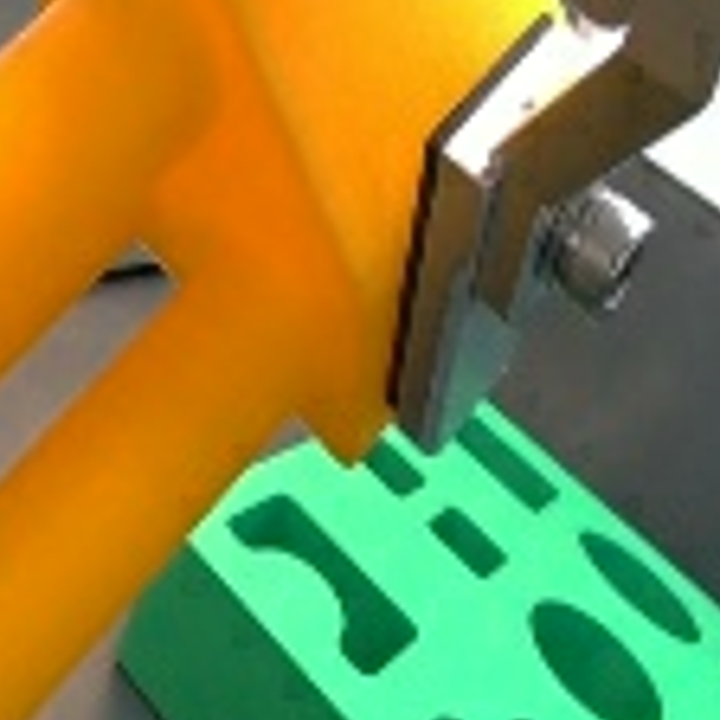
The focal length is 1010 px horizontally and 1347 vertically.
Operator: How far does point (562, 523) lie from the point of view of this shot (cm)? A rough figure will do. Reply in plain English.
Robot: 45 cm, roughly.
Operator: From the camera's point of view, how much farther is point (536, 626) than point (485, 9) (cm)? A rough figure will do. Reply in plain English.
Robot: Roughly 27 cm farther from the camera.
Operator: What distance separates point (16, 318) from the camera (cm)? A rough figure will do. Reply in plain English.
Robot: Point (16, 318) sits about 11 cm away.
